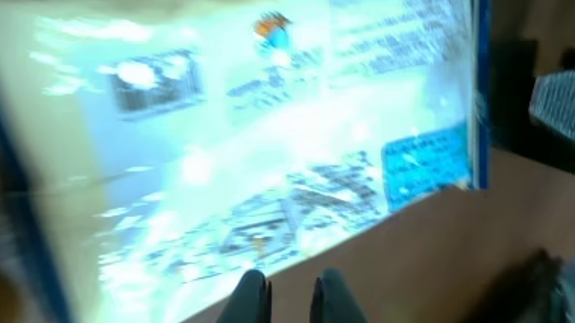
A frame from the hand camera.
> Which is at less depth: the spot at pixel column 381, row 56 or the spot at pixel column 510, row 96? Use a full sentence.
In the depth comparison of the spot at pixel column 381, row 56 and the spot at pixel column 510, row 96, the closer one is the spot at pixel column 381, row 56.
> i need the depth for the spot at pixel column 117, row 196
Round it. Use a full sentence.
The depth at the spot at pixel column 117, row 196 is 0.17 m.
> In terms of depth, which comes first from the camera: the spot at pixel column 204, row 279 or the spot at pixel column 554, row 191? Use a full sentence.
Comparing the spot at pixel column 204, row 279 with the spot at pixel column 554, row 191, the nearer to the camera is the spot at pixel column 204, row 279.
